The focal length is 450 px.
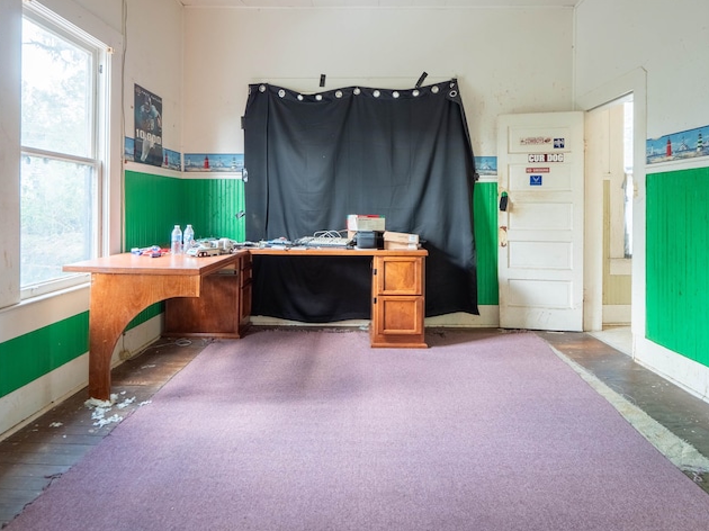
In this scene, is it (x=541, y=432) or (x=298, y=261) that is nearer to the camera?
(x=541, y=432)

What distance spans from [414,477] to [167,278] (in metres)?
1.71

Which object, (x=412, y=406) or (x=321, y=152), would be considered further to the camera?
(x=321, y=152)

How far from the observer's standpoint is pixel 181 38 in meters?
4.52

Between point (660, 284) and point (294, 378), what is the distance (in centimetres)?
276

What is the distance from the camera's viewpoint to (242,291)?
4.21 metres

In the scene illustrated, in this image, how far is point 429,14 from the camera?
14.7 feet

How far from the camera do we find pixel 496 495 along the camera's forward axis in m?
1.81

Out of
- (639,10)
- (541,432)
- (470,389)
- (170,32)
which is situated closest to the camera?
(541,432)

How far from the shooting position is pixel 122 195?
11.4ft

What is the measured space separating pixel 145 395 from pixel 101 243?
3.97ft

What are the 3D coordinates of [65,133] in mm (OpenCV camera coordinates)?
(-1884, -862, 2958)

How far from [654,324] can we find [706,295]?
0.56m

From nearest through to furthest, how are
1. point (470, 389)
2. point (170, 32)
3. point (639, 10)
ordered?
1. point (470, 389)
2. point (639, 10)
3. point (170, 32)

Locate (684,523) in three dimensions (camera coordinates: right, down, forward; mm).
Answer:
(1202, 940, 1645)

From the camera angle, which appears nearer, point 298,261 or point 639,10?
point 639,10

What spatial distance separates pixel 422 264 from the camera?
3777mm

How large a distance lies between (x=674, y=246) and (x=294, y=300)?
3.22 m

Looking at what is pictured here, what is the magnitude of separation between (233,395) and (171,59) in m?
3.30

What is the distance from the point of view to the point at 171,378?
312cm

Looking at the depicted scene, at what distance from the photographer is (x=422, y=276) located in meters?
3.79

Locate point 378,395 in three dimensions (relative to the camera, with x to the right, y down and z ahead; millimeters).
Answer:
(152, 818, 2843)

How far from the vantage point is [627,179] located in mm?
4764
